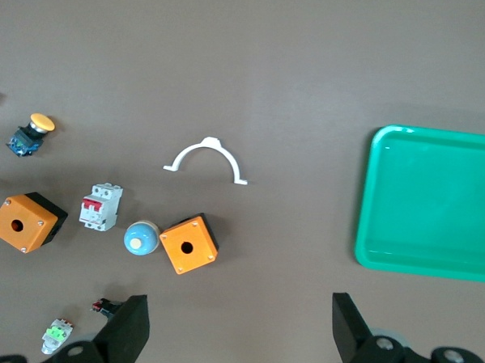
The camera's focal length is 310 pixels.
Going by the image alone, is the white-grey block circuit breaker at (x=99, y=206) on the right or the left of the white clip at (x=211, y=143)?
left
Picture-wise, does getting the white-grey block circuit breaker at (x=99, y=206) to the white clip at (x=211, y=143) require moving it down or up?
up
